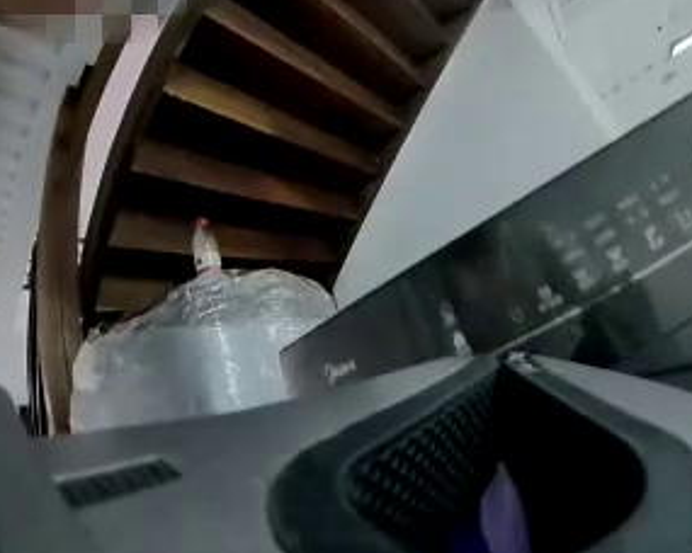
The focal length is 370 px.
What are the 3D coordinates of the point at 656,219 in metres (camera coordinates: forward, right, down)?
(0.176, 0.193, -0.028)

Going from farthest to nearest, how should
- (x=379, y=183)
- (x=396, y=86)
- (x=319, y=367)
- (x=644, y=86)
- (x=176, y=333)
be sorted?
(x=644, y=86) > (x=379, y=183) > (x=396, y=86) > (x=176, y=333) > (x=319, y=367)

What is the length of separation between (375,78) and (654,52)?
2.994 meters

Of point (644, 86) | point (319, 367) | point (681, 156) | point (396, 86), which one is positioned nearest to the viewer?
point (681, 156)

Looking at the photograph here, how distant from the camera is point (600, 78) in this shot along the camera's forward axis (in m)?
2.498

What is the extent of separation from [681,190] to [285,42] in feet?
4.901

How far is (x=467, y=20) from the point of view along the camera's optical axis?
1.624 meters

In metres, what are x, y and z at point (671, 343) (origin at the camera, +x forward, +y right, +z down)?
(0.172, 0.191, 0.055)

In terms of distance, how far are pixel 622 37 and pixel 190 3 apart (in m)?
3.104

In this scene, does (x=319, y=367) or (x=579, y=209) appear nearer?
(x=579, y=209)

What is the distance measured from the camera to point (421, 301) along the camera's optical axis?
30.3cm

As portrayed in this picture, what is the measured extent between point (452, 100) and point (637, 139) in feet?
5.881

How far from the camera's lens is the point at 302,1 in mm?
1196

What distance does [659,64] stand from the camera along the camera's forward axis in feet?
7.556

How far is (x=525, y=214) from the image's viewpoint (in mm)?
241

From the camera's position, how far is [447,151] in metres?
1.772

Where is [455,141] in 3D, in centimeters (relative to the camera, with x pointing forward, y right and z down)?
(174.4, 52.7, -68.0)

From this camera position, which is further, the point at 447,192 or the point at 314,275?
the point at 314,275

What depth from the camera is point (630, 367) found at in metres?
0.190

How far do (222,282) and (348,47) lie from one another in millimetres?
1201

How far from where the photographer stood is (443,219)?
5.930ft

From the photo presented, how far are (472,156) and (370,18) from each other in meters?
0.841

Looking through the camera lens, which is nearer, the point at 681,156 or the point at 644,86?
the point at 681,156
